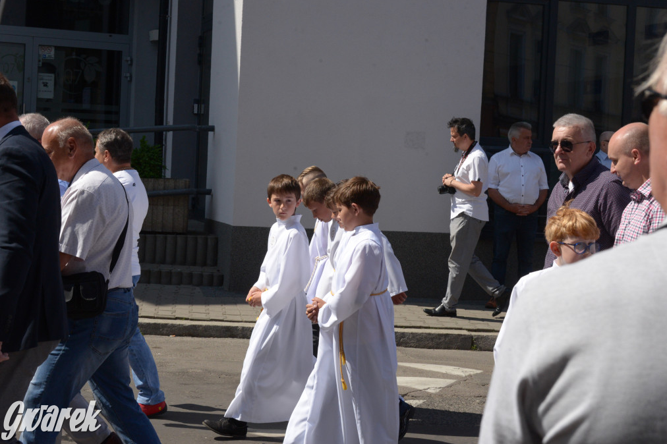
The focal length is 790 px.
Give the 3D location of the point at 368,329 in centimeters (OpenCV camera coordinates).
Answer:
(19, 60, 437)

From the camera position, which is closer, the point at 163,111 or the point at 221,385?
the point at 221,385

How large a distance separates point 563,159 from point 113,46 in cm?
1231

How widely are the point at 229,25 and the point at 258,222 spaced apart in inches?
111

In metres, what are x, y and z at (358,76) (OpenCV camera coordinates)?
(0.33, -1.92, 10.37)

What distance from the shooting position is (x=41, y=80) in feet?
49.5

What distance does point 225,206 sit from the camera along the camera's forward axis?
35.3 feet

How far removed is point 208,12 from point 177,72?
1154mm

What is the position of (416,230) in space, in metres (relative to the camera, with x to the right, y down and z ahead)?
(1.11, 0.12, 10.49)

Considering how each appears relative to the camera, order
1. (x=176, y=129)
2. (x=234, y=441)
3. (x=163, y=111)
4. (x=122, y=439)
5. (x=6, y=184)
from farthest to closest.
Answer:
1. (x=163, y=111)
2. (x=176, y=129)
3. (x=234, y=441)
4. (x=122, y=439)
5. (x=6, y=184)

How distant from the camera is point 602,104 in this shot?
447 inches

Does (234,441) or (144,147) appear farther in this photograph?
(144,147)

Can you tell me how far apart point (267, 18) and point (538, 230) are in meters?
4.73

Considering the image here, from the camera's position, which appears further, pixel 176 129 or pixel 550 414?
pixel 176 129

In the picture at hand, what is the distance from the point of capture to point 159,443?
381 centimetres

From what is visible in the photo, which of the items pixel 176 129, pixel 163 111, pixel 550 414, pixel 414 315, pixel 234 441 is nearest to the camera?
pixel 550 414

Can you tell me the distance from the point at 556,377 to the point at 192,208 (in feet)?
39.9

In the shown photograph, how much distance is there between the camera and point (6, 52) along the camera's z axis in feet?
49.1

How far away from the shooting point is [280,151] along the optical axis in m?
10.3

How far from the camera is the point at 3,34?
1486 cm

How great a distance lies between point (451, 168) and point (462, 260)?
1691 mm

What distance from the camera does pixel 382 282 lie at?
4.46 meters

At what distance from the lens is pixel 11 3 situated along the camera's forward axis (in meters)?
14.9
